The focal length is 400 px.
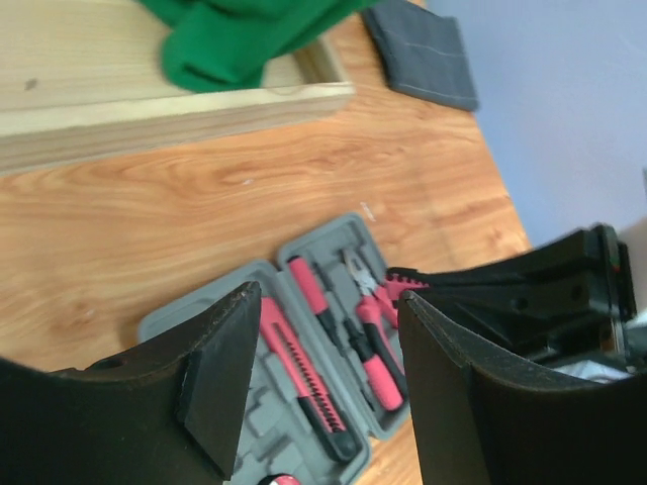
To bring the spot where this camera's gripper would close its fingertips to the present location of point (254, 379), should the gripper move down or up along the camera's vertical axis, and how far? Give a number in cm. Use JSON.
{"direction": "down", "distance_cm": 8.7}

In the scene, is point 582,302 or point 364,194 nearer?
point 582,302

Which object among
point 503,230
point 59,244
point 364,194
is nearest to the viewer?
point 59,244

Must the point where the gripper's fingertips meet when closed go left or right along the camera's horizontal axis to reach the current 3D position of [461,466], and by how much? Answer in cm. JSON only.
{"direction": "right", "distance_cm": 2.6}

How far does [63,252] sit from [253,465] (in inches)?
8.12

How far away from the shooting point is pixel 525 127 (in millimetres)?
723

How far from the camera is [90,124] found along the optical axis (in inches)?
10.10

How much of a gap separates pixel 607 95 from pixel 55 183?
2.494 feet

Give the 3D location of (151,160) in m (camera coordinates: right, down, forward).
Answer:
(-0.150, -0.072, 0.330)

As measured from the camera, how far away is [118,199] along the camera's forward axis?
30.4cm

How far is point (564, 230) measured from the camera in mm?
715

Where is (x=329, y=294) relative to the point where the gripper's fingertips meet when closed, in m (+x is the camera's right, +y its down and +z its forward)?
(0.000, 0.027, 0.226)

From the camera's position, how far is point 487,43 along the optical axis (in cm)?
74.2

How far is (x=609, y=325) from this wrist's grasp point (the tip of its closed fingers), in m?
0.162

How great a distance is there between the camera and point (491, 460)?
2.50 inches

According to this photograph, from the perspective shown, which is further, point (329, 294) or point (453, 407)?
point (329, 294)

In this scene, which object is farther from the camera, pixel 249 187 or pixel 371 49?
pixel 371 49

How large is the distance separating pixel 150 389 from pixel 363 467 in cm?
32.8

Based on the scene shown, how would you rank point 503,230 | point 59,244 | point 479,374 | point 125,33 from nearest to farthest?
point 479,374, point 59,244, point 125,33, point 503,230

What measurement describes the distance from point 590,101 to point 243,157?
0.599m

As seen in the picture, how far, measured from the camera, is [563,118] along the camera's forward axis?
2.224ft

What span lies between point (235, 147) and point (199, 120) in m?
0.062

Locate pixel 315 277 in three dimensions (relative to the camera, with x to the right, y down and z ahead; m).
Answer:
(-0.013, 0.030, 0.378)

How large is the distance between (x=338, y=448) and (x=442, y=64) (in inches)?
24.58

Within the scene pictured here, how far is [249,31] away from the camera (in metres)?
0.365

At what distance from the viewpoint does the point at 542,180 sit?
721 millimetres

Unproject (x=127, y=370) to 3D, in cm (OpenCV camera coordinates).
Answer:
(-3.5, 2.1, 6.8)
